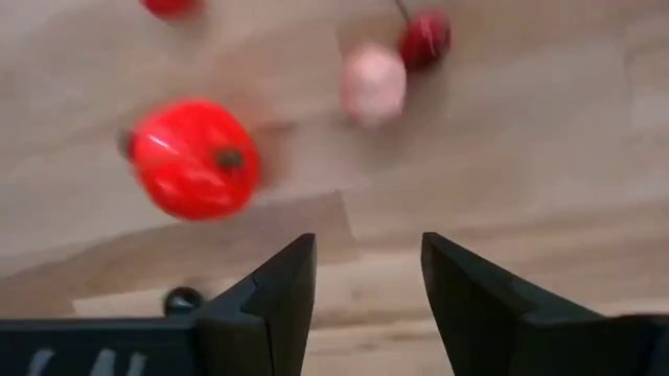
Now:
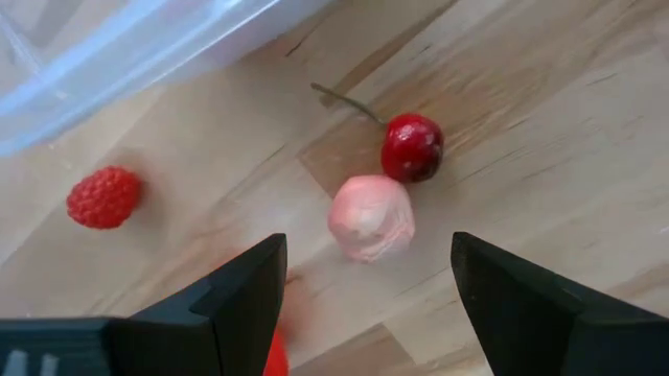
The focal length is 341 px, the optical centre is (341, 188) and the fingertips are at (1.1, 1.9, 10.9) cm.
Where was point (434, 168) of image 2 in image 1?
[434, 64]
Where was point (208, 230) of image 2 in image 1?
[239, 59]
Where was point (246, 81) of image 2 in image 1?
out of view
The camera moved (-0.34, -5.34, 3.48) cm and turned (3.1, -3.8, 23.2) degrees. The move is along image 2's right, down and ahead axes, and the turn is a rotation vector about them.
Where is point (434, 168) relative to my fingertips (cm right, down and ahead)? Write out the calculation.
Match in image 1: (434, 64)
Lens distortion: small
Without the rotation = (434, 64) rotated by (-3.1, 3.8, -23.2) degrees = (403, 52)
Parallax in y = 52 - 168 = -116 px
Pixels from centre = 52 - 188 = -136 px
Depth = (focal length * move down - pixels from centre * move ahead) / parallax = (341 * (-5.34) - (-136) * 3.48) / (-116) = (-1820.94 - (-473.28)) / (-116) = -1347.66 / (-116) = 11.6 cm
Right of the camera = (x - centre x) * depth / focal length = (434 - 341) * 11.6 / 341 = 3.2 cm
Down from the camera = (y - centre y) * depth / focal length = (168 - 188) * 11.6 / 341 = -0.7 cm
From the fingertips = (right, down, depth) - fingertips = (3.2, -0.7, 11.6) - (1.1, 1.9, 10.9) = (2.1, -2.6, 0.7) cm
Between the fingers? no
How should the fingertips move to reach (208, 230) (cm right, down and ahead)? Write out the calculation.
Match in image 1: (239, 59)
Lens distortion: small
Without the rotation = (239, 59) rotated by (-3.1, 3.8, -23.2) degrees = (227, 126)
Parallax in y = 126 - 230 = -104 px
Pixels from centre = 126 - 188 = -62 px
Depth = (focal length * move down - pixels from centre * move ahead) / parallax = (341 * (-5.34) - (-62) * 3.48) / (-104) = (-1820.94 - (-215.76)) / (-104) = -1605.18 / (-104) = 15.4 cm
Right of the camera = (x - centre x) * depth / focal length = (208 - 341) * 15.4 / 341 = -6.0 cm
Down from the camera = (y - centre y) * depth / focal length = (230 - 188) * 15.4 / 341 = 1.9 cm
From the fingertips = (right, down, depth) - fingertips = (-6.0, 1.9, 15.4) - (1.1, 1.9, 10.9) = (-7.1, 0.0, 4.5) cm
Between the fingers? no
